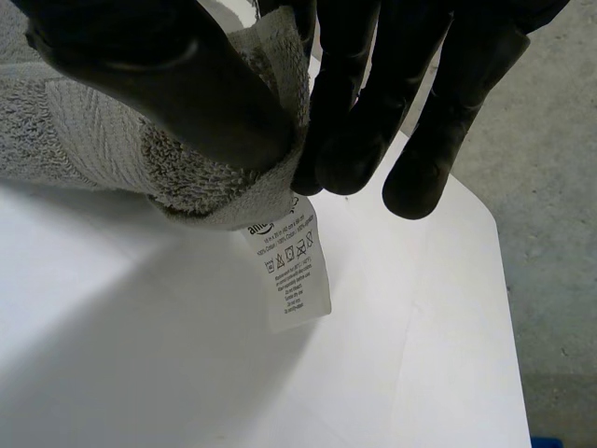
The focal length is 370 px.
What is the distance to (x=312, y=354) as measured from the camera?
0.206 m

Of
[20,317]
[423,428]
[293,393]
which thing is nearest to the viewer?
[20,317]

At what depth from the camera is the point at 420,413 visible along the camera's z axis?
229 millimetres

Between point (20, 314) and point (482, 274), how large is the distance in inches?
17.24

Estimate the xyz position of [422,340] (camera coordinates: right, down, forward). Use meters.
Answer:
(0.096, 0.090, 0.276)

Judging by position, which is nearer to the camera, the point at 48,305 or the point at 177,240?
the point at 48,305

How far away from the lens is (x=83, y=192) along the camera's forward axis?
0.187 m

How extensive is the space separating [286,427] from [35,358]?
108 mm

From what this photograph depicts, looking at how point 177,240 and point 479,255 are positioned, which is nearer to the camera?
point 177,240

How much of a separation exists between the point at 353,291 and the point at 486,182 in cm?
47.2

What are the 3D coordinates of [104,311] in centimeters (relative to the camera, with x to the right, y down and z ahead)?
(-8.1, 3.8, 15.5)

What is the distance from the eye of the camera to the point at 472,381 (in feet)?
0.938

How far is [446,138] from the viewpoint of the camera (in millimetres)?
110

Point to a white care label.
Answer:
[291, 272]

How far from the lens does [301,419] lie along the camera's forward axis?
6.98 inches

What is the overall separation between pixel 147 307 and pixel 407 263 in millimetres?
236

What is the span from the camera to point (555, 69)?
51.9 cm

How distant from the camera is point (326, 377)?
202 millimetres
